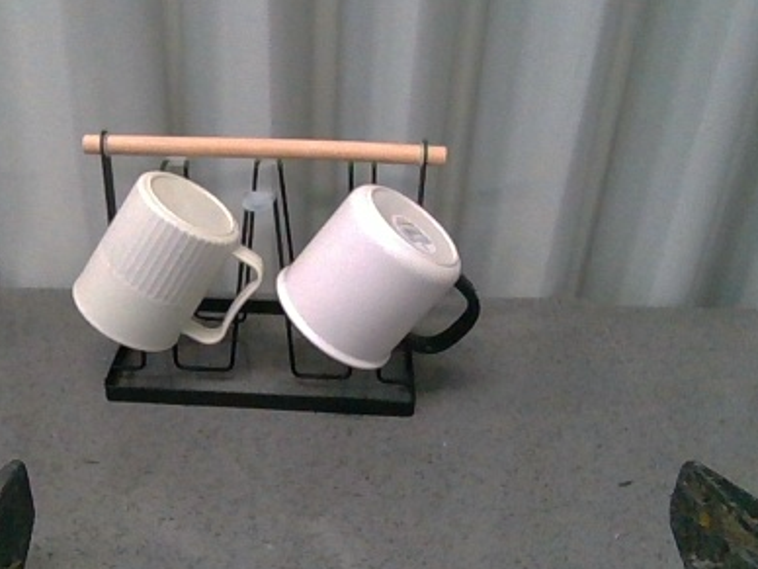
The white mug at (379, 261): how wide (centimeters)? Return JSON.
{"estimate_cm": 11}

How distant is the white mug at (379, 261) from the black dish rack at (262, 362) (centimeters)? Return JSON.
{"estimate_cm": 17}

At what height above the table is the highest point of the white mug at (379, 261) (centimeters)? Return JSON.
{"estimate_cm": 16}

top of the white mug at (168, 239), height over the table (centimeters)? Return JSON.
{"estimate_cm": 16}

